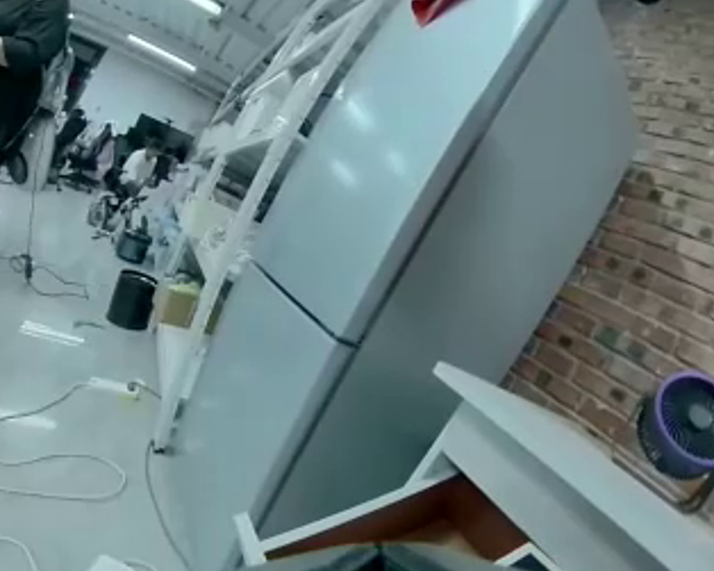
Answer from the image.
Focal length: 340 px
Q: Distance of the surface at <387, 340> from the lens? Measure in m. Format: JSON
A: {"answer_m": 0.539}
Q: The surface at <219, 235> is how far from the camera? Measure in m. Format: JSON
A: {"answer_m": 1.169}
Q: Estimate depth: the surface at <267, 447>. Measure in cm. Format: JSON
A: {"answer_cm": 53.0}
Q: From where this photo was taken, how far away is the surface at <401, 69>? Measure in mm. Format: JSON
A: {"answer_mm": 657}
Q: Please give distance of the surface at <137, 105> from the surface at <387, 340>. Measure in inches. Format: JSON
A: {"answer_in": 238.1}
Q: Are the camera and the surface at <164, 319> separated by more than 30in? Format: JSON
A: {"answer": true}
